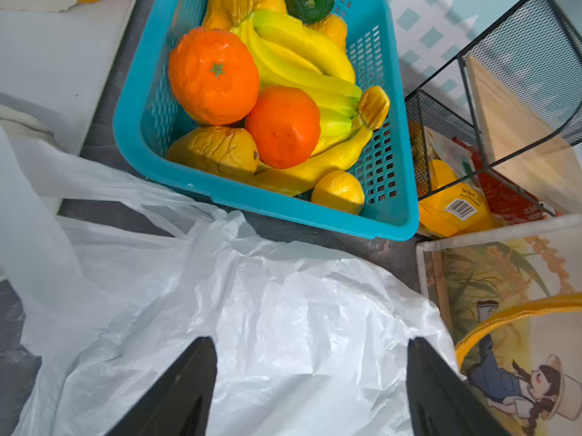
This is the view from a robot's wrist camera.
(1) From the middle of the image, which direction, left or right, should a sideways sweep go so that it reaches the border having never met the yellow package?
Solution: left
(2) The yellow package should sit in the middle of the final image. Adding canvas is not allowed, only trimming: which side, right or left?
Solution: left
